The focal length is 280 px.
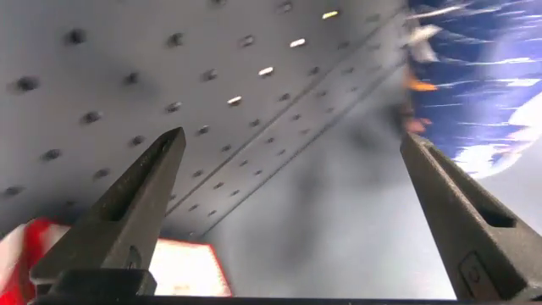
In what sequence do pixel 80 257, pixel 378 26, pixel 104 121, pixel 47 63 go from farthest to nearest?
pixel 378 26, pixel 104 121, pixel 47 63, pixel 80 257

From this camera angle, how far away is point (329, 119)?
0.727 ft

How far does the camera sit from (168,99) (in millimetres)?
134

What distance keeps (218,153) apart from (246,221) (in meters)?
0.07

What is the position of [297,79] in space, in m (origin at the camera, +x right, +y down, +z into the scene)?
(0.016, -0.046, 0.172)

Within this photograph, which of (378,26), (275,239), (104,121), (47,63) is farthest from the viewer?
(275,239)

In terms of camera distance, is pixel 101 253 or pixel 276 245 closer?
pixel 101 253

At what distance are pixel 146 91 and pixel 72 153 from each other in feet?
0.15

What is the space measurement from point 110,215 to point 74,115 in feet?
0.20

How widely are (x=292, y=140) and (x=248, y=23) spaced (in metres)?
0.10

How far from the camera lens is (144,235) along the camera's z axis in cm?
8.8

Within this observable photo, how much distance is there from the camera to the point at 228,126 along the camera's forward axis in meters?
0.17

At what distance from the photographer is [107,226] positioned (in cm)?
7.6

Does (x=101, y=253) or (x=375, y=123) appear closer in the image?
(x=101, y=253)

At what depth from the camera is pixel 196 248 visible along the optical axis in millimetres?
210

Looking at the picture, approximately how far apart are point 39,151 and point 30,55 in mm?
43

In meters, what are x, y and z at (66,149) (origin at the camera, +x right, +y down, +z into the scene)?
(-0.092, -0.002, 0.124)

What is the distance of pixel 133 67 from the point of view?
11.6cm

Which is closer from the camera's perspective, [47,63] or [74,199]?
[47,63]

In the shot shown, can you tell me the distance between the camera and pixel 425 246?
0.17 metres

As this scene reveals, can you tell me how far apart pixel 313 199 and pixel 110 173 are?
13.6 cm

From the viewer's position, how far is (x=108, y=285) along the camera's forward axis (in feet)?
0.20

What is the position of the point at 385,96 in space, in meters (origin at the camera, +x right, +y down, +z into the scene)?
(0.090, -0.046, 0.220)
